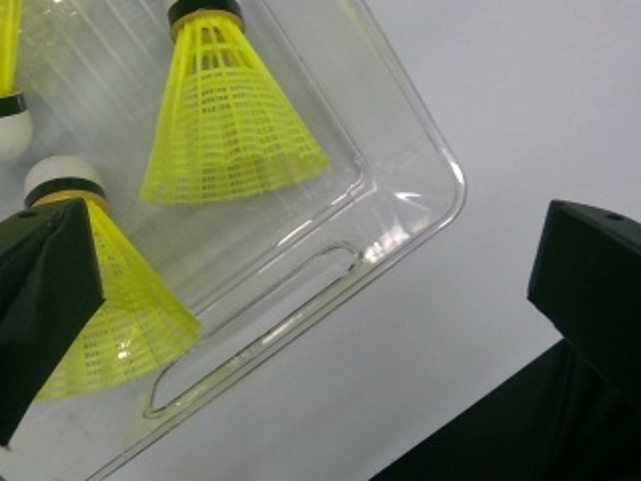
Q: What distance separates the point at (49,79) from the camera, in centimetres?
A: 15.9 cm
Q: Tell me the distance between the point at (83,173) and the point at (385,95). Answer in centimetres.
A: 12.7 cm
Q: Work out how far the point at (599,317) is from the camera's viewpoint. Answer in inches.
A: 3.1 in
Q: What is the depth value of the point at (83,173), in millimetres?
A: 149 mm
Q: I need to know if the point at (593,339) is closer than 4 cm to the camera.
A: no
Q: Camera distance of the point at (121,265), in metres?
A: 0.143 m
